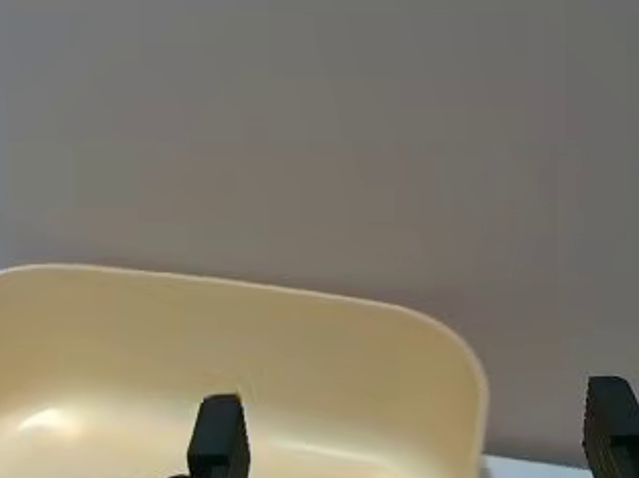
Compute the norm of the vector from the surface at (587, 169) to the surface at (420, 361). Use centimeters.
Answer: 10.5
depth of the surface at (420, 361)
Use centimeters.
Answer: 33.5
depth from camera for the surface at (587, 169)
Use centimeters.
Answer: 29.5
Say the depth of the surface at (377, 302). Use centimeters.
Answer: 33.8
Less than 50 cm between the lens and the surface at (192, 76)?
Answer: Yes.
Could you estimate how far the surface at (123, 51) is from the camera? Use centimeters.
Answer: 32.7
Estimate the camera's range to the surface at (123, 43). Use centimeters.
Answer: 32.5
